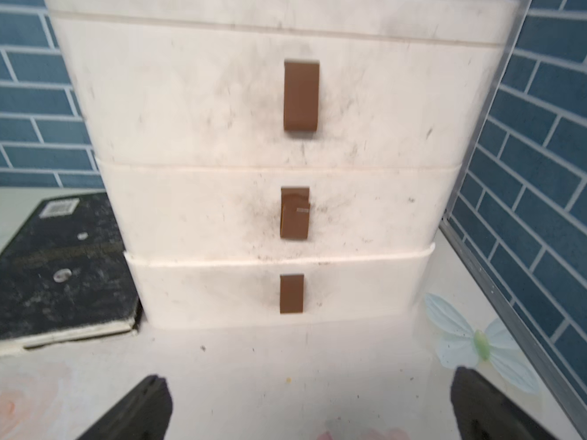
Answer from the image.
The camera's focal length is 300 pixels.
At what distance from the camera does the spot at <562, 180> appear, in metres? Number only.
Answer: 0.319
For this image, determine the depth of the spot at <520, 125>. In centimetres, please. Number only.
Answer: 37.5
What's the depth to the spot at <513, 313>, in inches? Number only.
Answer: 14.8
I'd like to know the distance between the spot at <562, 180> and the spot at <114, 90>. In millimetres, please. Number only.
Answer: 428
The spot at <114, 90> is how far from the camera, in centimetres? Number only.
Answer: 17.6
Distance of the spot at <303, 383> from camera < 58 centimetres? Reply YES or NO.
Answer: YES
